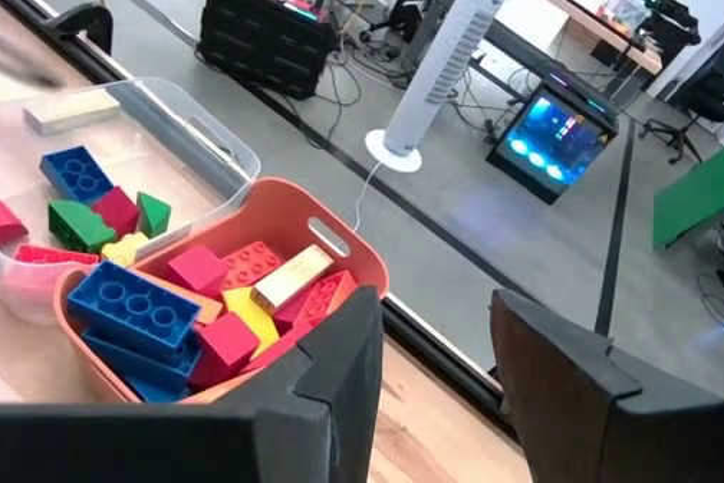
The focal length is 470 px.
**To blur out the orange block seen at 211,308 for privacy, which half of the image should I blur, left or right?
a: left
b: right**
a

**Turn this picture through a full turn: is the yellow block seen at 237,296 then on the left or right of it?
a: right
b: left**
b

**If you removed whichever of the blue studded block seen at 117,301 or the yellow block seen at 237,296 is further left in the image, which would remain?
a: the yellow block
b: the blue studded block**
a

